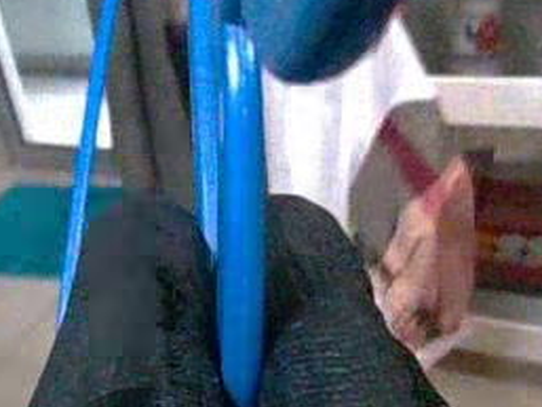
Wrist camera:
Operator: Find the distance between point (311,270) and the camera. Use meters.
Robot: I'd say 0.078 meters.
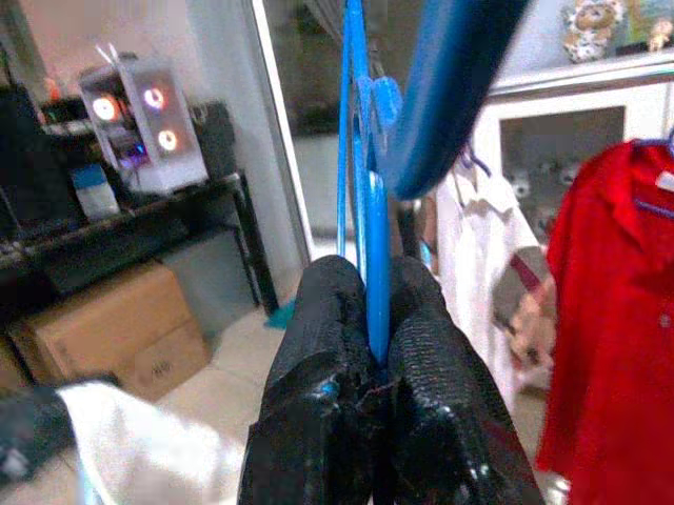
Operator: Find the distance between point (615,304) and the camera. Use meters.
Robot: I'd say 0.528 meters.
